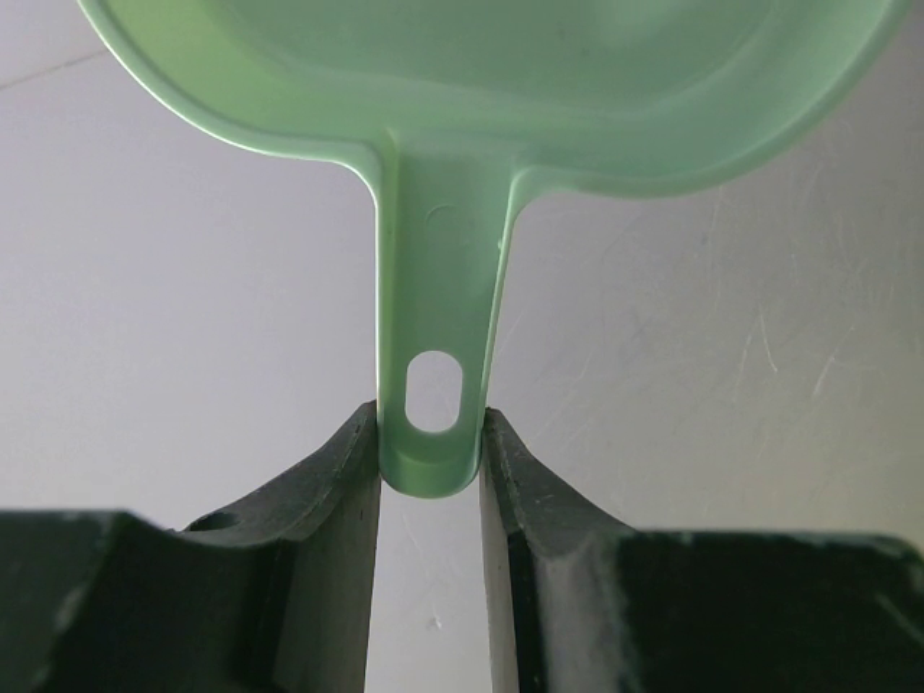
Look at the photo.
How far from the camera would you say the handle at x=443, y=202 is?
About 0.110 meters
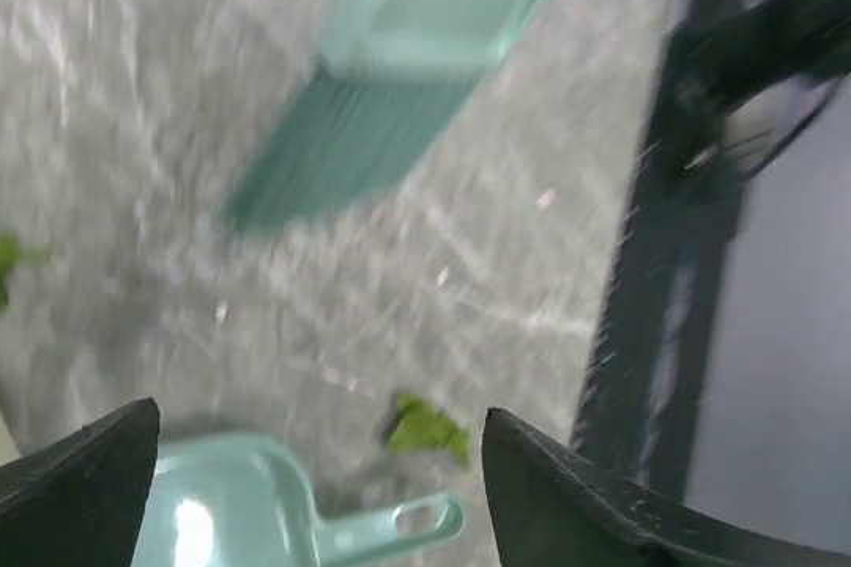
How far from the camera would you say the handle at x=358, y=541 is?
About 0.318 meters
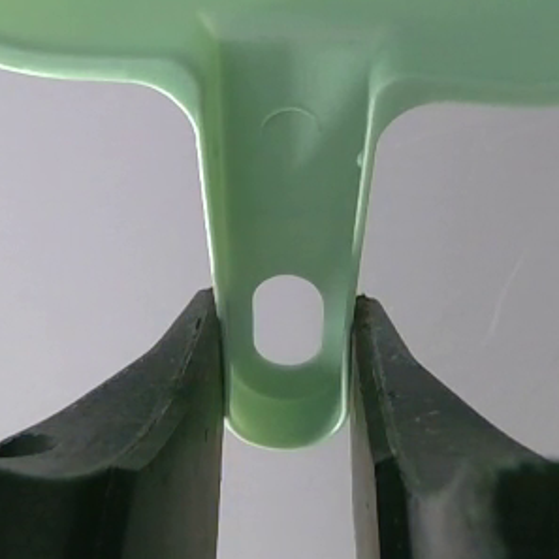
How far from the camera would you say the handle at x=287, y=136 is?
About 0.109 meters
